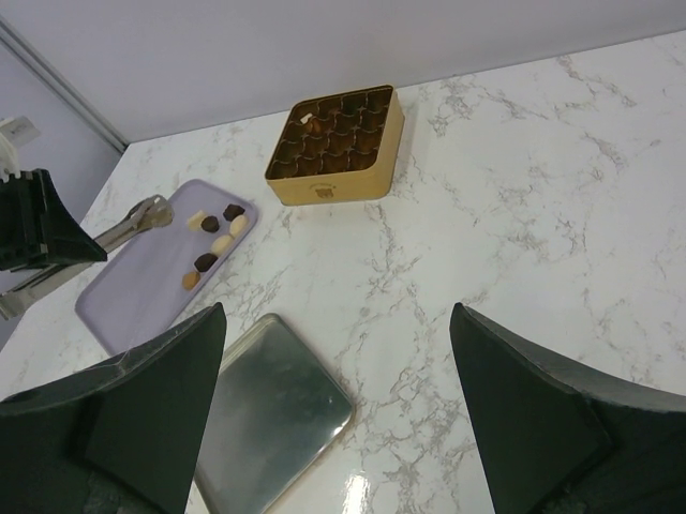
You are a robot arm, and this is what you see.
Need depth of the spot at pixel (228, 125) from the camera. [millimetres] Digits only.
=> 858
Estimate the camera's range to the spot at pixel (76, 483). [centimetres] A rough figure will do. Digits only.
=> 7
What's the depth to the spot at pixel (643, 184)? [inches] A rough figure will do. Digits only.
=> 18
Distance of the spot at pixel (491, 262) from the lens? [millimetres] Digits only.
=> 475
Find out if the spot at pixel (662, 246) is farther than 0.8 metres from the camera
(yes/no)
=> no
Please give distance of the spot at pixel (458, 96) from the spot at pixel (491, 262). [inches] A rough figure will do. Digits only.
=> 12
